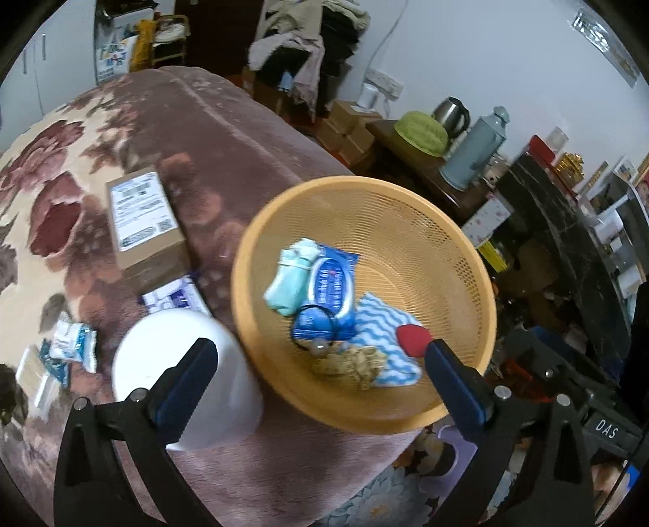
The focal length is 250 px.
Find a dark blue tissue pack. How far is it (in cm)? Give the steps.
Location: (329, 288)
Edges: (322, 337), (346, 252)
Size in the image = sqrt((346 - 322)**2 + (337 - 252)**2) = 88 px
Actual size ~ 10.8 cm
Depth = focal length * actual size / size in the image = 250 * 10.8 / 88 = 30.7 cm
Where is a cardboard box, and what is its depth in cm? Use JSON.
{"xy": [345, 114], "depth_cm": 120.8}
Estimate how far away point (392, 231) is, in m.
0.330
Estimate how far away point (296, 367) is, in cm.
23.5
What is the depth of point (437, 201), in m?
0.964
